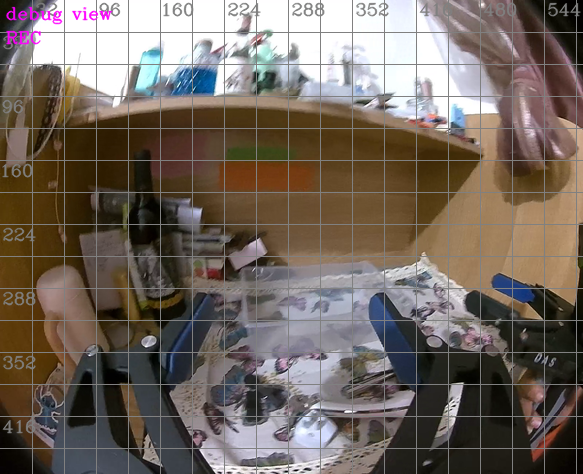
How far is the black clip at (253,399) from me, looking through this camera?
21.6 centimetres
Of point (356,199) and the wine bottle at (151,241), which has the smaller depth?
the wine bottle at (151,241)
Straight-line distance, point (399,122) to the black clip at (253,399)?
42.0 centimetres
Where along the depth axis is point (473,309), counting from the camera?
12.5 centimetres
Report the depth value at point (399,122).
26.9 centimetres
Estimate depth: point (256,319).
36.5 centimetres
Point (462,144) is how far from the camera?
30.3 centimetres
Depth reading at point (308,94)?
22.2 centimetres
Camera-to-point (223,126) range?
36.5 centimetres
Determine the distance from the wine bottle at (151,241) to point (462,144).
54.8 centimetres
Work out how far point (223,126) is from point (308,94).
20.8 centimetres
